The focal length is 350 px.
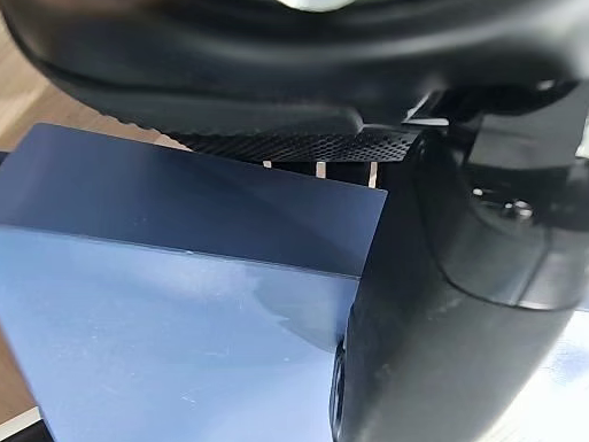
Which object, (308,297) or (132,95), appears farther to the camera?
(308,297)

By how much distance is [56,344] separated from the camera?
4.31 inches

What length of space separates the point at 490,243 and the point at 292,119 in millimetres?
41

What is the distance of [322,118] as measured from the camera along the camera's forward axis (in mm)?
64

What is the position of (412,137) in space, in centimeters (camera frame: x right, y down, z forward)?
(2.7, -1.9, 7.6)

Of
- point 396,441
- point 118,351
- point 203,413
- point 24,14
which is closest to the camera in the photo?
point 24,14

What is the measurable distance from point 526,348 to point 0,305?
129mm

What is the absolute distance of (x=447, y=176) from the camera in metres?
0.060

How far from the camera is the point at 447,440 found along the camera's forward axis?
0.269 ft

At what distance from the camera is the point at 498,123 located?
5.4 cm

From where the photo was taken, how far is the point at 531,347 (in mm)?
62

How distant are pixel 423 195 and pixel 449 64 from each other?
2.3cm

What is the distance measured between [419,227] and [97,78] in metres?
0.060

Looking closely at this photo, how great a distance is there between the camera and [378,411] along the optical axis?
8.6 cm

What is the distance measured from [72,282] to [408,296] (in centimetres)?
8.7

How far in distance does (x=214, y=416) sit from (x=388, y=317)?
0.339 ft

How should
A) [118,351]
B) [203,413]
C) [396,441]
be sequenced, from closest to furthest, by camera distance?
[396,441] → [118,351] → [203,413]

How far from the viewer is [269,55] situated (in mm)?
53

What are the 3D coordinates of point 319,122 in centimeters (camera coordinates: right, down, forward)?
(0.5, -1.8, 6.5)

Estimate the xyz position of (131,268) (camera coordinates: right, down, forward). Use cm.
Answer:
(-4.2, 1.2, 9.4)

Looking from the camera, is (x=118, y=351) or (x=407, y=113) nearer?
(x=407, y=113)

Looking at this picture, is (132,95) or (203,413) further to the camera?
(203,413)

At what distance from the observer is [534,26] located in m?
0.042
